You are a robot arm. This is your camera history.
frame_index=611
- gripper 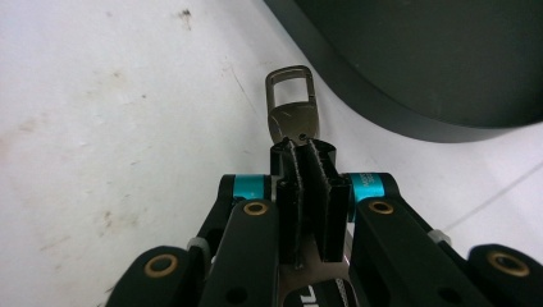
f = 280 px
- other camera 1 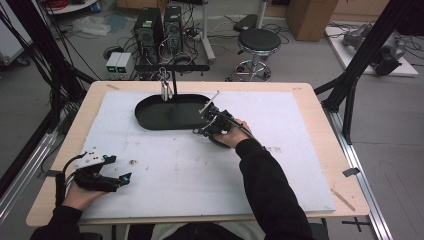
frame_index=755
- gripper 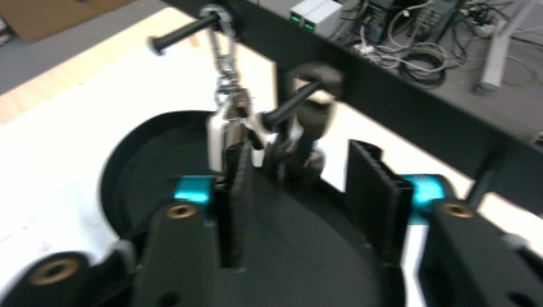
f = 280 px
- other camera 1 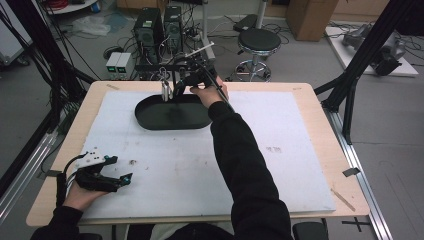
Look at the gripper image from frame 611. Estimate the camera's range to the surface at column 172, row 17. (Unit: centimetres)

around 15.5cm

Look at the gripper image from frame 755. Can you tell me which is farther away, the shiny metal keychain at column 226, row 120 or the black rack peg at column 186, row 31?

the shiny metal keychain

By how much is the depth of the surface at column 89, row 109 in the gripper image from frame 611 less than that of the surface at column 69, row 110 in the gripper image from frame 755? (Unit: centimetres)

19.7cm

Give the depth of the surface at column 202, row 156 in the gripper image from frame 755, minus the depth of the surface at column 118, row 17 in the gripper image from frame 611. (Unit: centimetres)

14.7cm

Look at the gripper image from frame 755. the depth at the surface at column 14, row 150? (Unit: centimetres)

around 31.2cm

